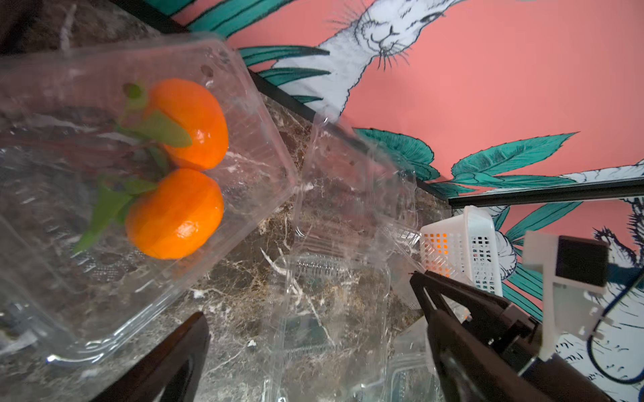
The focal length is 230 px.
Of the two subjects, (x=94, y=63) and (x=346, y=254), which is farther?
(x=346, y=254)

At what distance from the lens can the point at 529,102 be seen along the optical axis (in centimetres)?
31.6

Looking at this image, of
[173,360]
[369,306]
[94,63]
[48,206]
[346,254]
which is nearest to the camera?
[173,360]

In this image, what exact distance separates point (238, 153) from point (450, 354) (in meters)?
0.225

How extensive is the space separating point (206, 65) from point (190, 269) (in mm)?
184

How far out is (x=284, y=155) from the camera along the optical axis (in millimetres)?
279

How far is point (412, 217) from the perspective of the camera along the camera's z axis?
1.653 feet

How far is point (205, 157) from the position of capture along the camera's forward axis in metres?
0.165

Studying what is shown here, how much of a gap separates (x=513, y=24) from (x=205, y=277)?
1.202 feet

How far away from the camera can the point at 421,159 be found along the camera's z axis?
0.503 metres

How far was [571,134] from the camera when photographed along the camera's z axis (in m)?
0.381

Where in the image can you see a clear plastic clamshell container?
(250, 104)

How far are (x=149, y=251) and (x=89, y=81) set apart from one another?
128 mm

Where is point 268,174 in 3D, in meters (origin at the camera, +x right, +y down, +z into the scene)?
(-0.055, -0.023, 0.260)

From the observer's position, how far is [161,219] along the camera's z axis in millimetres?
141

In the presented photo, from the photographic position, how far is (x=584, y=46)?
0.235 m

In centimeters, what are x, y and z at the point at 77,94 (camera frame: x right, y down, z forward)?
(-16.9, -6.6, 15.9)

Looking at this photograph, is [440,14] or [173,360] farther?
[440,14]
